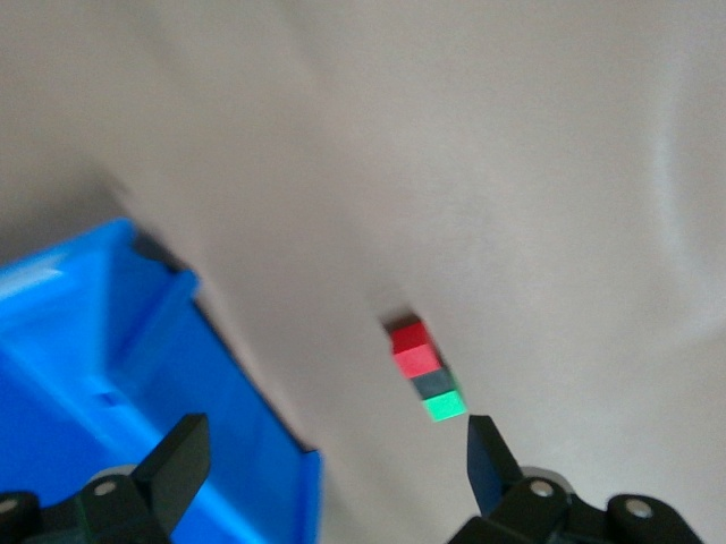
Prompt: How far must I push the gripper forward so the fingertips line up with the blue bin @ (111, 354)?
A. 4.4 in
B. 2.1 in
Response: A

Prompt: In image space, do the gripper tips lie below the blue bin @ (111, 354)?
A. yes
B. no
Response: A

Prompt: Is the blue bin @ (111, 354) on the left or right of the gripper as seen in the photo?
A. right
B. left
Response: B

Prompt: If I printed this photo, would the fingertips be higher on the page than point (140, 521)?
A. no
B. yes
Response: B

